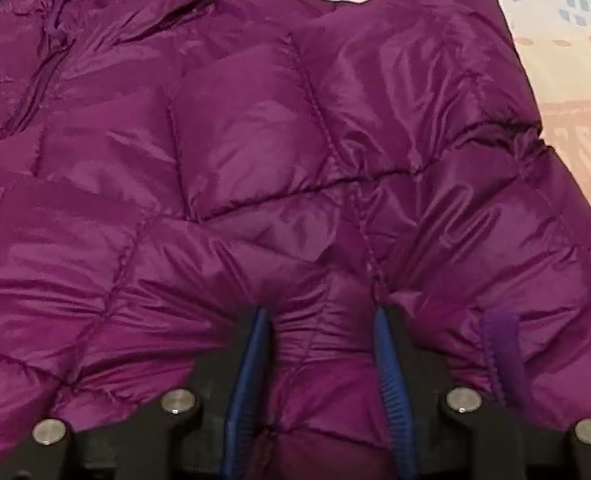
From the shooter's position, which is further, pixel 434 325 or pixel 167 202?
pixel 167 202

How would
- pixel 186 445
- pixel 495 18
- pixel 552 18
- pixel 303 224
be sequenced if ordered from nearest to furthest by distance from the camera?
pixel 186 445, pixel 303 224, pixel 495 18, pixel 552 18

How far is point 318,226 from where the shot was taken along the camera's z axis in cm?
12.6

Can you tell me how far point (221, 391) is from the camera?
82 millimetres

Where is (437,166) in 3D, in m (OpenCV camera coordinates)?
(0.044, -0.022, 0.128)

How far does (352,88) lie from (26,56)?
227mm

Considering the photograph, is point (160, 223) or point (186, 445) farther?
point (160, 223)

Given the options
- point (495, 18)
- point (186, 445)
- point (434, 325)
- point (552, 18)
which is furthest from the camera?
point (552, 18)

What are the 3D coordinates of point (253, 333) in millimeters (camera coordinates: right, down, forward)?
(-10, 22, 101)

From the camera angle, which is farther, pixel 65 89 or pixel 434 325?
pixel 65 89

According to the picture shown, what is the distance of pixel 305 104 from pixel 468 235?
0.251ft

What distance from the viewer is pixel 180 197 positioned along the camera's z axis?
0.457ft

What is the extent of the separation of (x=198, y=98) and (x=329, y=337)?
0.359ft

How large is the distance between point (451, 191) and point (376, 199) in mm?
23

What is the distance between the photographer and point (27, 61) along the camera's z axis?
8.88 inches

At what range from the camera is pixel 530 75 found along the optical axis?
0.204 meters

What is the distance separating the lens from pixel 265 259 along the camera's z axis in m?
0.120

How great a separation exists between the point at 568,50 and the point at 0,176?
1.042ft

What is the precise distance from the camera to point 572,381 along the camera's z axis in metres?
0.085

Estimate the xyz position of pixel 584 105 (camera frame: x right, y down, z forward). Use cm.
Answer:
(15.2, -6.9, 18.4)

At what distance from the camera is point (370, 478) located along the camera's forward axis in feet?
0.285

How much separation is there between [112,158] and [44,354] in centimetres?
7.8

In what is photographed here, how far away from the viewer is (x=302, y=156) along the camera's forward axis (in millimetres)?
138
